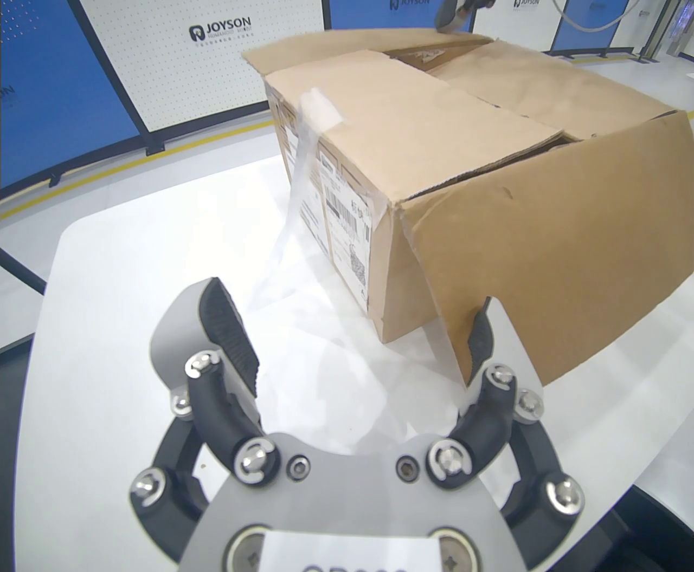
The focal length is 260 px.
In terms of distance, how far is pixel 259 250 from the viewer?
1.076 ft

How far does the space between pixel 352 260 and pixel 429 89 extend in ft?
0.483

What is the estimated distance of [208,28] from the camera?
158.1 cm

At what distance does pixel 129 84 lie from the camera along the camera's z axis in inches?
61.92

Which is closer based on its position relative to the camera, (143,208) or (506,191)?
(506,191)

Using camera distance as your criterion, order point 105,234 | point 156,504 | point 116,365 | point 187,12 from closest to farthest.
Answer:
point 156,504
point 116,365
point 105,234
point 187,12

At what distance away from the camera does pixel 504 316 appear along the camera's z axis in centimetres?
10.7

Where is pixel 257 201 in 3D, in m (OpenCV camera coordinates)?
(-0.143, -0.129, 0.386)

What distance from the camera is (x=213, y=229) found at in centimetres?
35.5

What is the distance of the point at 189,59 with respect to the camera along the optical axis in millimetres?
1653

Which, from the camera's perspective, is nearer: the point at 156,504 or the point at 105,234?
the point at 156,504

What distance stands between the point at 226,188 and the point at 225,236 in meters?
0.115

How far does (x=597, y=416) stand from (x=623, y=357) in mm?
77

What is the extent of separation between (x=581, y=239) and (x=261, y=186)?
16.02 inches

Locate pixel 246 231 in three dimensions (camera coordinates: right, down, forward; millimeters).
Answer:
(-144, -76, 350)

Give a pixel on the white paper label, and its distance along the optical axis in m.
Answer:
[342, 215], 0.195 m

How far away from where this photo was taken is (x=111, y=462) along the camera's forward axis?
0.197 meters

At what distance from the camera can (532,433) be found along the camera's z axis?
75 millimetres

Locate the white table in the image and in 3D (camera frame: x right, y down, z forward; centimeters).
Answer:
[136, 270], at (-27.6, -2.1, 31.9)
